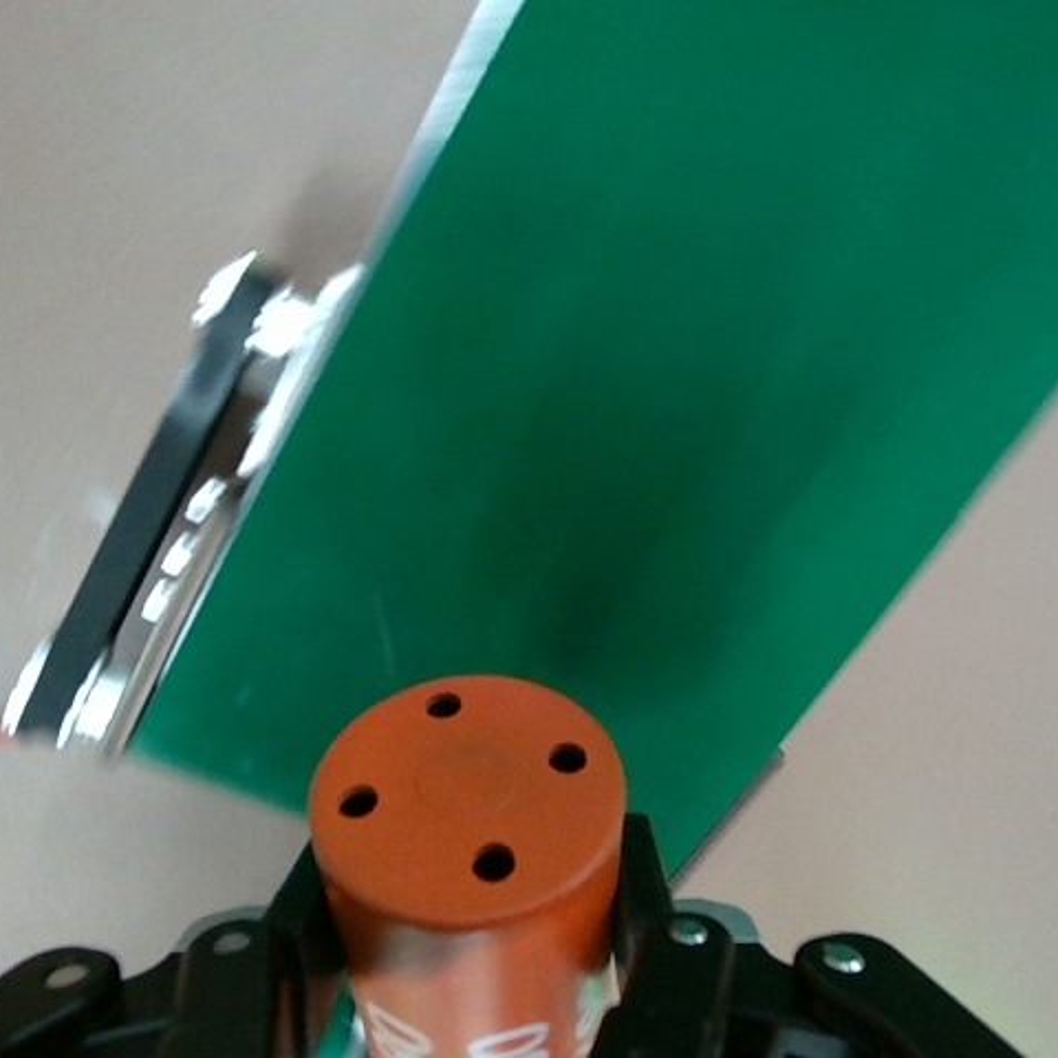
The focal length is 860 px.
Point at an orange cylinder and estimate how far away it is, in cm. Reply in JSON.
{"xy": [470, 799], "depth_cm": 12.0}
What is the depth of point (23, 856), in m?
0.30
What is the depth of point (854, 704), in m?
0.32
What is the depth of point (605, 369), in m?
0.18
